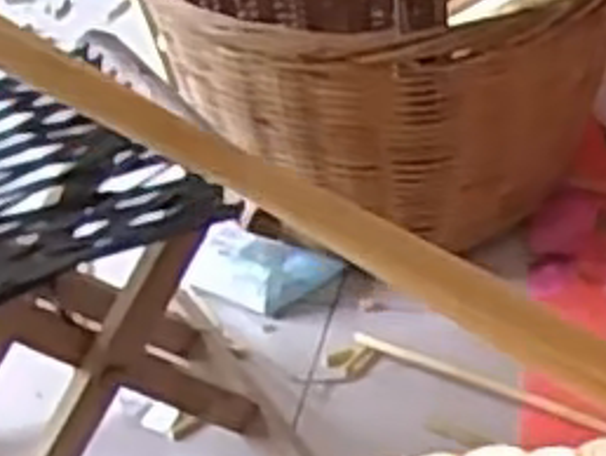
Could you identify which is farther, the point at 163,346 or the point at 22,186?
the point at 163,346

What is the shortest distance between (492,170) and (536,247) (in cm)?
11.1

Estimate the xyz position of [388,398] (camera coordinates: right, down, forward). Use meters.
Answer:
(0.063, 0.125, 0.987)

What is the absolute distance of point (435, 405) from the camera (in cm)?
97.9

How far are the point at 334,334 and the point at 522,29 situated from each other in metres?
0.281

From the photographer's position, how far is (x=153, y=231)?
0.766 m

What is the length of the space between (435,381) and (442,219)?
134 mm

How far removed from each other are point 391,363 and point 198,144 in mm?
847

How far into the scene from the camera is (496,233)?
3.589 ft

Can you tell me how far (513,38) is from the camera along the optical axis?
93.8 centimetres

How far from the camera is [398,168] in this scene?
1000 mm

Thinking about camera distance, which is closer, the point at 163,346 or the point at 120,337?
the point at 120,337

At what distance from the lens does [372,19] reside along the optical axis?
1.268 metres

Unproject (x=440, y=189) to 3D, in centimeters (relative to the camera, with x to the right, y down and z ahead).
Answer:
(10.7, -3.0, 102.5)

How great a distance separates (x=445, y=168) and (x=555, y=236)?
0.162m

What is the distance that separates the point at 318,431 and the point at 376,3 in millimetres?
468

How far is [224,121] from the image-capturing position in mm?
1013

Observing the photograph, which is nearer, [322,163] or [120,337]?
[120,337]

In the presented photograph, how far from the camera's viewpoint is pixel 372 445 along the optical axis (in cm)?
98.6

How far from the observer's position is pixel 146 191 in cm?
81.2

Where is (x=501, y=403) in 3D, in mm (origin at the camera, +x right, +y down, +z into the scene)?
(144, 126, 969)
